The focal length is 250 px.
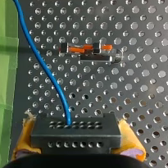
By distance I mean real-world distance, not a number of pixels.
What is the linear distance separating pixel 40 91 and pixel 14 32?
100 millimetres

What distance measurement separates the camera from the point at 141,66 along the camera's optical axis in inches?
13.07

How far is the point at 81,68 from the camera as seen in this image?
35.5cm

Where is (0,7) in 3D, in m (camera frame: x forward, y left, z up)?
(0.385, 0.130, 0.118)

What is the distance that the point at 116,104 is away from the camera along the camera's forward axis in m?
0.345

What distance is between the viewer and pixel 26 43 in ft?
1.237

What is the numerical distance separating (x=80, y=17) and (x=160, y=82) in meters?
0.140

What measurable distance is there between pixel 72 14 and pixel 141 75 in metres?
0.129

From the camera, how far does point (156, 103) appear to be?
33.1 centimetres

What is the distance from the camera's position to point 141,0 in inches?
12.85

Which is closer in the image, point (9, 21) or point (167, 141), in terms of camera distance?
point (167, 141)

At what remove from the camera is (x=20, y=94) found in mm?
386

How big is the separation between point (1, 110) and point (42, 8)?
0.175 m

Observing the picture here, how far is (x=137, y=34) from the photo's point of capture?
1.085 feet

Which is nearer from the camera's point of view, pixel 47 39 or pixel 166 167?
pixel 166 167

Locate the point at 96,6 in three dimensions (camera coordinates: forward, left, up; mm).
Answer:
(343, -16, 105)
